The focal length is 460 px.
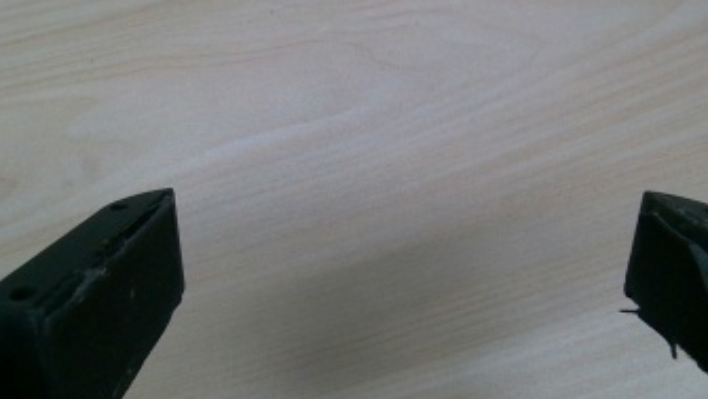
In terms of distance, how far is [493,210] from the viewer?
0.470 ft

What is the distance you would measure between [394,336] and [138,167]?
9.6 centimetres

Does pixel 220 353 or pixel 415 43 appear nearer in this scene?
pixel 220 353

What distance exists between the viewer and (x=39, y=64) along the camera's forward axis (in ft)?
0.508

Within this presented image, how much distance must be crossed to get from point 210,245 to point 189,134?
1.49 inches

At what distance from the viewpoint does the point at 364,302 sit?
137mm

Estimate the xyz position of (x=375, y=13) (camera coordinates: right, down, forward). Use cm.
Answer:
(0.8, -6.6, 15.9)

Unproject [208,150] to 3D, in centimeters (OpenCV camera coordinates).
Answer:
(-4.7, -1.6, 14.8)

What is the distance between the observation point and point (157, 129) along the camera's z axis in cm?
15.0

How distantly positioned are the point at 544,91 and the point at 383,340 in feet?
0.319

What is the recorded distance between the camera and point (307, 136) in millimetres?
149

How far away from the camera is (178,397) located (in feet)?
0.433

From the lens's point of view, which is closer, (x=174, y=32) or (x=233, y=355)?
(x=233, y=355)

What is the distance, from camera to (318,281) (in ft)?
0.455

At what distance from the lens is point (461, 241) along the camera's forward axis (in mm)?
141

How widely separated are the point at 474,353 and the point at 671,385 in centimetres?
5.7

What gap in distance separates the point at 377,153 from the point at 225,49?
0.064m

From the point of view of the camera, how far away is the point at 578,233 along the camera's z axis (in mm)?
142

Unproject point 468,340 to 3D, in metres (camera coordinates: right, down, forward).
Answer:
(0.033, 0.041, 0.135)
